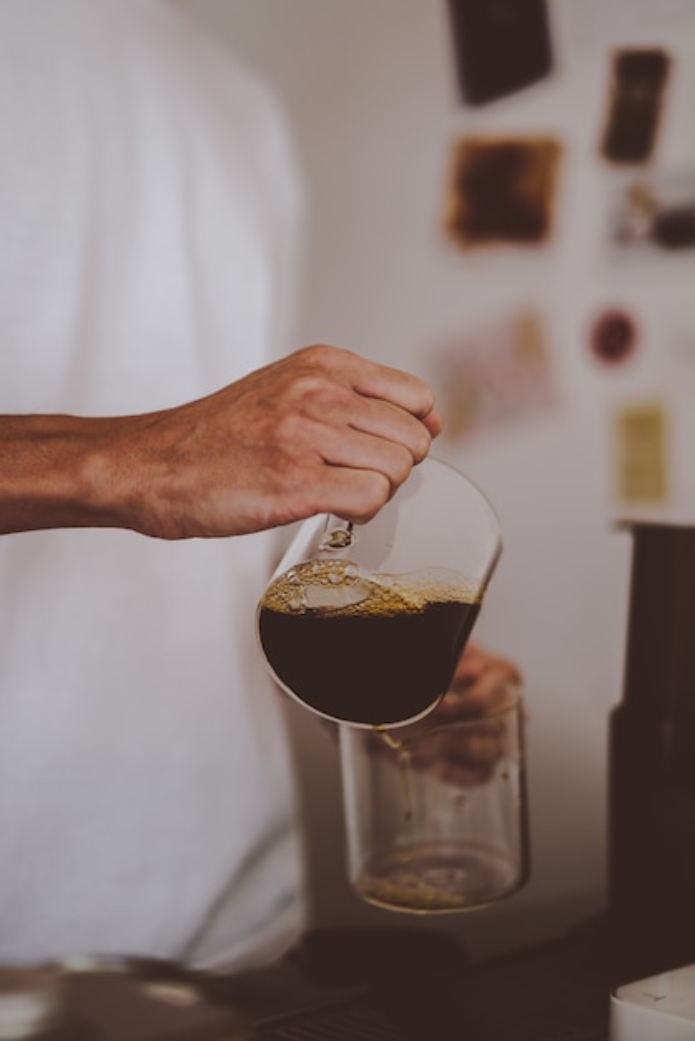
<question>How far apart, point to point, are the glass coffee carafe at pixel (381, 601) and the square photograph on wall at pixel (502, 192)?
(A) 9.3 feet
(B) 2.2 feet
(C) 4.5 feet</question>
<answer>B</answer>
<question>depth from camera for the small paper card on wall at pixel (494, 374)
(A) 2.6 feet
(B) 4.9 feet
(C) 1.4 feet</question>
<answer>B</answer>
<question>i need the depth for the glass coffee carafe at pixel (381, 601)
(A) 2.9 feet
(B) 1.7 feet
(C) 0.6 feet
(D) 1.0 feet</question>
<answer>A</answer>
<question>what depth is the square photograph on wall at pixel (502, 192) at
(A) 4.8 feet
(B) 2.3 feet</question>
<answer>A</answer>
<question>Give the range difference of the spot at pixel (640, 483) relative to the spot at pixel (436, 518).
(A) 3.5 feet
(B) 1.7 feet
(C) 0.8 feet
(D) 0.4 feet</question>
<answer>B</answer>
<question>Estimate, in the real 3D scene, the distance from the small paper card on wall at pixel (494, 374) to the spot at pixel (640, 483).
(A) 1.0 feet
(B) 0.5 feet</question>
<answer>B</answer>
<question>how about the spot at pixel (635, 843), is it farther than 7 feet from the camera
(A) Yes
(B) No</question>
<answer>B</answer>
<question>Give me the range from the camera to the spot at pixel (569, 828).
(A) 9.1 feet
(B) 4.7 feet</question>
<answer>B</answer>
